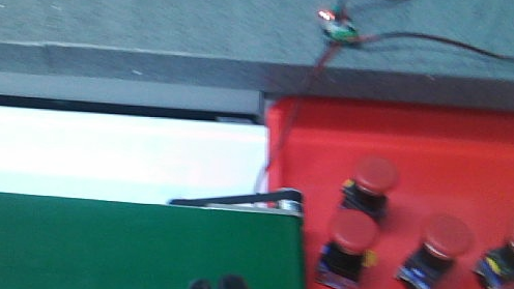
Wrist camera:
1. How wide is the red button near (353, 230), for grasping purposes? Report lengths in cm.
The true width of the red button near (353, 230) is 3.4 cm.
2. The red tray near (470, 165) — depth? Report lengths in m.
The red tray near (470, 165) sits 0.536 m from the camera.
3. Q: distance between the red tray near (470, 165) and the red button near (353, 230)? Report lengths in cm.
The red tray near (470, 165) and the red button near (353, 230) are 22.1 cm apart.
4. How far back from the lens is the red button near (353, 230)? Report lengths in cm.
From the viewpoint of this photo, the red button near (353, 230) is 39.4 cm away.
